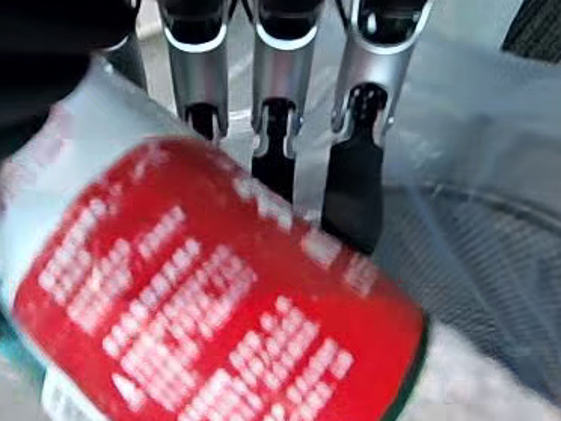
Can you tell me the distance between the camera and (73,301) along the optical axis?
80mm

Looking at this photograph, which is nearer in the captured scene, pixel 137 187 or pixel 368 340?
pixel 137 187

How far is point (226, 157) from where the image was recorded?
0.075 m

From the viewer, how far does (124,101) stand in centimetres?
9.4

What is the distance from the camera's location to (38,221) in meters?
0.082

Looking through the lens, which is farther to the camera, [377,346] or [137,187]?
[377,346]

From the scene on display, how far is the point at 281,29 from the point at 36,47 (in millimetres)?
54

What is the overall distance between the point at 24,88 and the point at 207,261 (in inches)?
1.48

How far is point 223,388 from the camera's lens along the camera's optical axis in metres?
0.082

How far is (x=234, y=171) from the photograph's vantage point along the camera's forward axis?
73 millimetres

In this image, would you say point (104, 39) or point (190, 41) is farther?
point (190, 41)

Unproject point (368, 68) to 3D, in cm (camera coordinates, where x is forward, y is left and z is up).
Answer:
(13.1, -2.2, 3.6)

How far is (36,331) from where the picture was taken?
0.082 meters

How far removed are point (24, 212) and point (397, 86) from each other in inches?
4.31

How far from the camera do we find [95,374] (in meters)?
0.081

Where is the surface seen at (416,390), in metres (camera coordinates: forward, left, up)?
(0.096, -0.025, -0.034)

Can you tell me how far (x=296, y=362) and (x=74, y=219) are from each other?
48 millimetres

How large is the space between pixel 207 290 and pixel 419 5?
67 millimetres

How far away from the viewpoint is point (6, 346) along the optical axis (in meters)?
0.068

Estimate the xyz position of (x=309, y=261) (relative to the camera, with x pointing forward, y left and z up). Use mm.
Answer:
(70, -4, -7)
